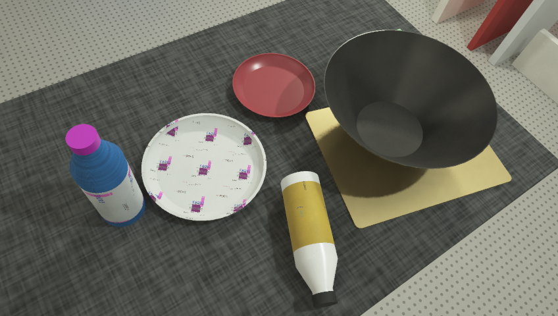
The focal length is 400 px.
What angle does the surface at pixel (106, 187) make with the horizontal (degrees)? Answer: 90
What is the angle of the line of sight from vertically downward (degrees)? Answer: 31
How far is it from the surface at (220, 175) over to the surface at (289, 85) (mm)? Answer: 209
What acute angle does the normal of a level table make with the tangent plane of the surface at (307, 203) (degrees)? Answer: 86
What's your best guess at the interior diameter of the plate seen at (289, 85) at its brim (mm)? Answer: 137
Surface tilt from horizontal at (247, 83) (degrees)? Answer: 1
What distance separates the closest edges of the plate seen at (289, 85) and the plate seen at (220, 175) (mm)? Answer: 30
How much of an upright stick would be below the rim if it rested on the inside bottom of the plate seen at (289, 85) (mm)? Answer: 14
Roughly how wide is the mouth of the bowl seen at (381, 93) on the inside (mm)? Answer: 253
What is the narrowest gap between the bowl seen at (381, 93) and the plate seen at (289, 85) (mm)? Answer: 54
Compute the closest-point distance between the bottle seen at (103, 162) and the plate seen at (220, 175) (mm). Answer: 7
